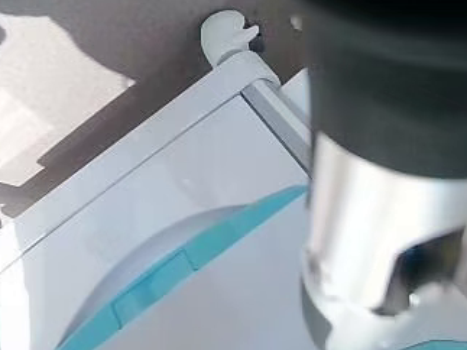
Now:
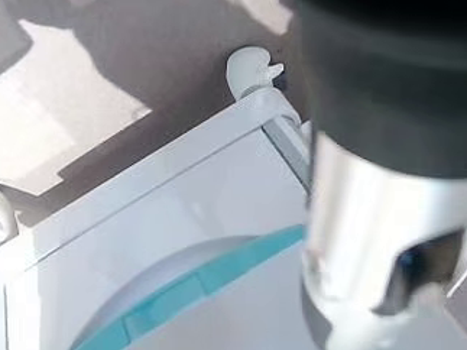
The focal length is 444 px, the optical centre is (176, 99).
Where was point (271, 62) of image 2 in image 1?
[246, 25]
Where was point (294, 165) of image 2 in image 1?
[277, 130]
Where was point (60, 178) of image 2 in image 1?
[40, 166]
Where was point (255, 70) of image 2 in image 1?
[230, 34]
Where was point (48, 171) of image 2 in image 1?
[27, 160]
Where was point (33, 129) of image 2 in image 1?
[5, 118]
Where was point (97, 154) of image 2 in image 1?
[76, 137]
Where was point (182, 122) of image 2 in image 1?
[161, 95]
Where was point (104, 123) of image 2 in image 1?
[79, 105]
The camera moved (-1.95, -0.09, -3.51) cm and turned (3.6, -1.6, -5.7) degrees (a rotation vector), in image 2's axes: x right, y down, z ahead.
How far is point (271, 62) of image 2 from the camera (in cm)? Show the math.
Match in image 1: (246, 25)
Lens distortion: small
Corrected for the turn = (246, 25) rotated by (-3.6, 1.6, 5.7) degrees = (264, 61)
Parallax in x = 264 − 271 = -7 px, too small to triangulate
Depth by eye ≈ 88.6 cm
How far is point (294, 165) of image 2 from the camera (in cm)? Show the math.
Match in image 1: (277, 130)
Lens distortion: small
Corrected for the turn = (277, 130) rotated by (-3.6, 1.6, 5.7) degrees = (286, 169)
Parallax in x = 286 − 294 = -8 px, too small to triangulate
Depth by eye ≈ 65.5 cm
